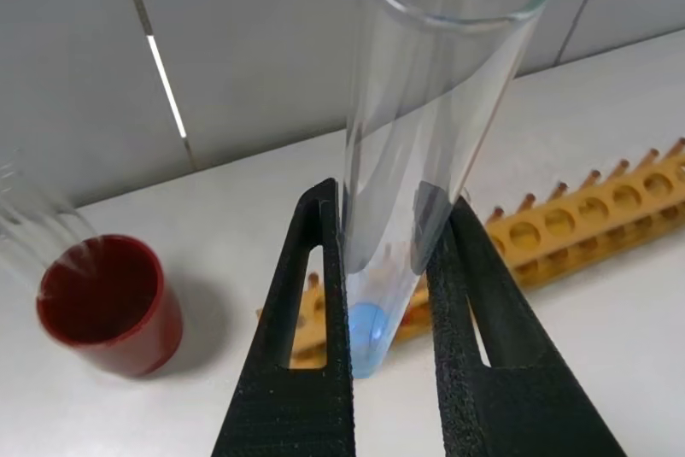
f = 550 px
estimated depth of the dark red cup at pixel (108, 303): 0.417 metres
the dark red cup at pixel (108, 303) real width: 0.105 metres
